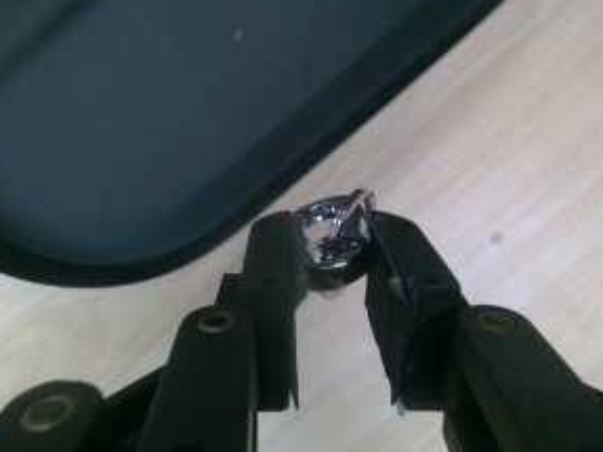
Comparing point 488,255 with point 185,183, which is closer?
point 185,183

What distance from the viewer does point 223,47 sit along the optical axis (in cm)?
19.0

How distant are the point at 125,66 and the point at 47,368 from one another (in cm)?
13.6

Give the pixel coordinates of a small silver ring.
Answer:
[337, 223]

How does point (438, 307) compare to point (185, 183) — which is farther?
point (185, 183)

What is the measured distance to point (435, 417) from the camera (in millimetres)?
252

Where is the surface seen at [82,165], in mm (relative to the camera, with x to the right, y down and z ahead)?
(-92, -26, 188)

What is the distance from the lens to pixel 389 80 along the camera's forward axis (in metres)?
0.209

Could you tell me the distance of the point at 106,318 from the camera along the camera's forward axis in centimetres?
20.0

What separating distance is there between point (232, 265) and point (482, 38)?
0.524ft

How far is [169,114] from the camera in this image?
19.1 cm

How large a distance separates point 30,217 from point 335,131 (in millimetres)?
137

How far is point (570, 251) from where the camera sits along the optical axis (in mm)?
252

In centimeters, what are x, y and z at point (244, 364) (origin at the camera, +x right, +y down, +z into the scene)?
(-0.8, 1.9, 6.2)

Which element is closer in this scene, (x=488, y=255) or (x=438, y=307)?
(x=438, y=307)

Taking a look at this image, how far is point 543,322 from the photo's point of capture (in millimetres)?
257

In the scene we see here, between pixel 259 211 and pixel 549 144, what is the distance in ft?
0.504

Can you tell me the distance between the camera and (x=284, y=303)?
7.8cm
